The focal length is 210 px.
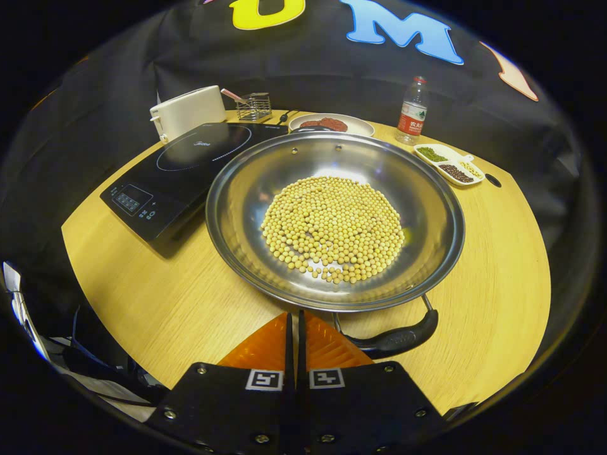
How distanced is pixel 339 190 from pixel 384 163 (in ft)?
0.25

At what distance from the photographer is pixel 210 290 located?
189 millimetres

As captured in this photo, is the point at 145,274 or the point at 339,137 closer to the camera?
the point at 145,274

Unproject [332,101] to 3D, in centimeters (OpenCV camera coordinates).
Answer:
(10.2, -46.2, 52.9)

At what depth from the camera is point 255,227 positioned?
0.22 m

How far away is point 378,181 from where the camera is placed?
0.26 metres

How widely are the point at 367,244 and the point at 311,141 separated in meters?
0.17

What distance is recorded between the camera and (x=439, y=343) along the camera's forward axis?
0.460ft

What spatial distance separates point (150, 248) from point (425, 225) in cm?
35.4

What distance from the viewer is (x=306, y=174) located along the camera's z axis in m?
0.27

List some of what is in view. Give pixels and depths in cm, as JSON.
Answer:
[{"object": "wooden table", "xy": [164, 297], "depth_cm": 17.8}, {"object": "steel pot", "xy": [334, 218], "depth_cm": 23.2}, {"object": "induction cooktop", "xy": [183, 174], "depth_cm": 25.7}, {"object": "toaster", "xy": [189, 110], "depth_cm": 39.0}]

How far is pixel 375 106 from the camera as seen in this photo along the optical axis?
1.590 feet

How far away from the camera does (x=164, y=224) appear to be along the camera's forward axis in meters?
0.19

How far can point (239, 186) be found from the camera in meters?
0.22

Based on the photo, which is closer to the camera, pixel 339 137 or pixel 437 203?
pixel 437 203

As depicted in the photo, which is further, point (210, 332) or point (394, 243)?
point (394, 243)

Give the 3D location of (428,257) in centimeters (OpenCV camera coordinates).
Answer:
(12.2, 3.2, 16.8)

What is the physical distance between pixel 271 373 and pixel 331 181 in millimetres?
255
